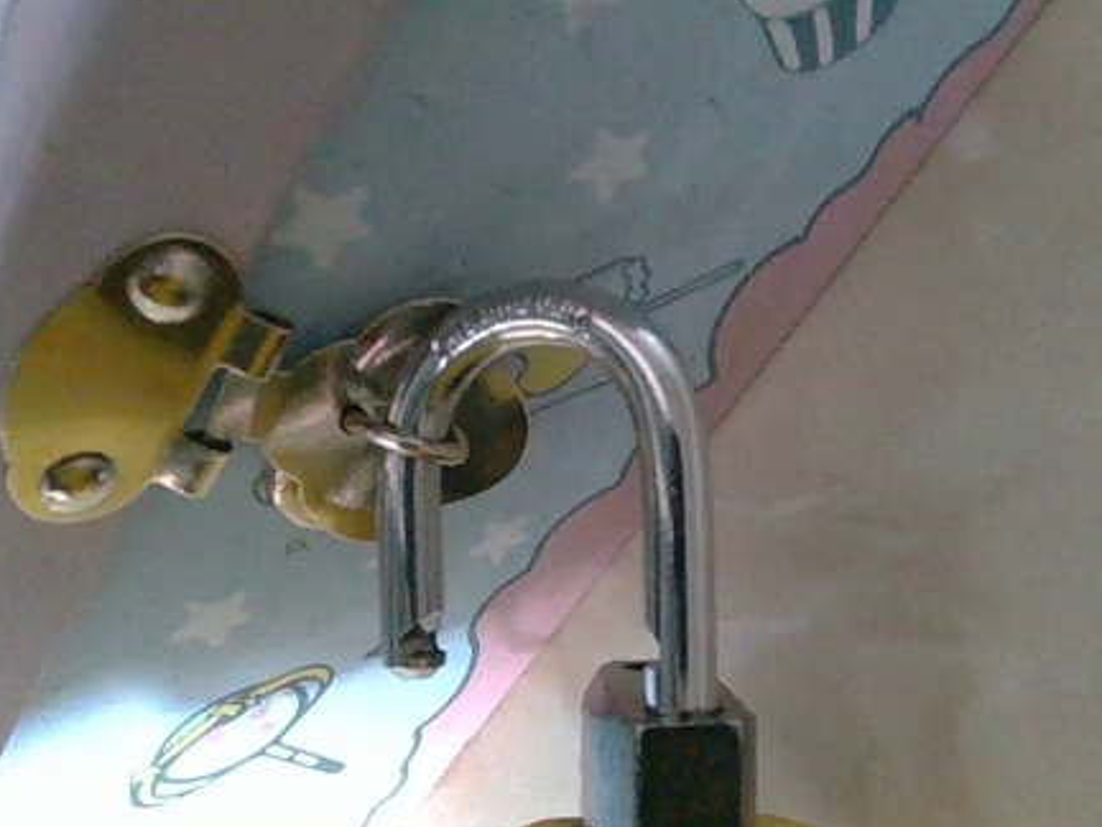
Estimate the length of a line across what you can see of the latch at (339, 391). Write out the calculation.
Actual span ~ 3.8 cm
Edge pixels: (14, 372), (520, 402)
Span in the image = sqrt((520 - 14)**2 + (402 - 372)**2) = 507 px
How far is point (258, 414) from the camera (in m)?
0.08
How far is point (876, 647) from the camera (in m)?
0.10
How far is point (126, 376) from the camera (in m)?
0.07
